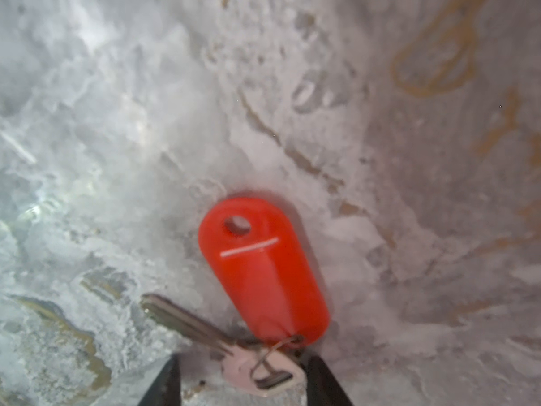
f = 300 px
Input: How far away does the keys sit from the point where this was shot?
Output: approx. 72 mm
Input: distance between pixel x=209, y=178 and pixel x=105, y=312?
Output: approx. 51 mm
Input: Please give distance of pixel x=414, y=368 from pixel x=383, y=315.
Output: approx. 27 mm
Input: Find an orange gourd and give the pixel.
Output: not found
